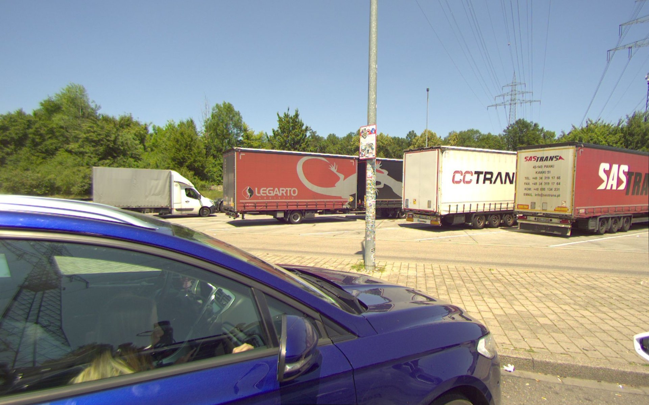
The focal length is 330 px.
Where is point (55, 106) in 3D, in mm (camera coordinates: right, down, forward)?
(-35440, -12390, 43398)

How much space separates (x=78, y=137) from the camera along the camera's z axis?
118 ft

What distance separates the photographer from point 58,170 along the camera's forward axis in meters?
34.0

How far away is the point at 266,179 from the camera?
18.2 m

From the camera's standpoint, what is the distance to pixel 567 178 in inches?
556

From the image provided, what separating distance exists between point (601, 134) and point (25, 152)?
63.2m

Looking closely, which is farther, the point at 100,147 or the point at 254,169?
the point at 100,147

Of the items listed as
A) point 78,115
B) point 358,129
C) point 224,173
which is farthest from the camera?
point 78,115

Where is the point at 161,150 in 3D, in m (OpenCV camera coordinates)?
(-19.46, -6.22, 39.06)

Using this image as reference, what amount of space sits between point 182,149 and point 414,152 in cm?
2838

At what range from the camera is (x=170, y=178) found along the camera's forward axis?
2227 centimetres

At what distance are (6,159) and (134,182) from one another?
27307 millimetres

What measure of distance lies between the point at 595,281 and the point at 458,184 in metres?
11.2

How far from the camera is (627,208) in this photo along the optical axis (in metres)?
17.3

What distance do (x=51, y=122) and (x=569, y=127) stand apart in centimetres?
6311

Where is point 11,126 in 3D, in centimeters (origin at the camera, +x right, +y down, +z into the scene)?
(-3522, -845, 3719)

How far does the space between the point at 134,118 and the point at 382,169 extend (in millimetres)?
44122

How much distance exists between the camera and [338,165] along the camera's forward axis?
67.2ft

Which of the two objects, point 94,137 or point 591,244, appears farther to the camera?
point 94,137

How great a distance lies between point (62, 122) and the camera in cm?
4099

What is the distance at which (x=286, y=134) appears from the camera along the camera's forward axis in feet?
145

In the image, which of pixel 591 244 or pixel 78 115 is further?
pixel 78 115

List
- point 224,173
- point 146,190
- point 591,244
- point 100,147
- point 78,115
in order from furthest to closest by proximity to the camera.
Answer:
1. point 78,115
2. point 100,147
3. point 146,190
4. point 224,173
5. point 591,244
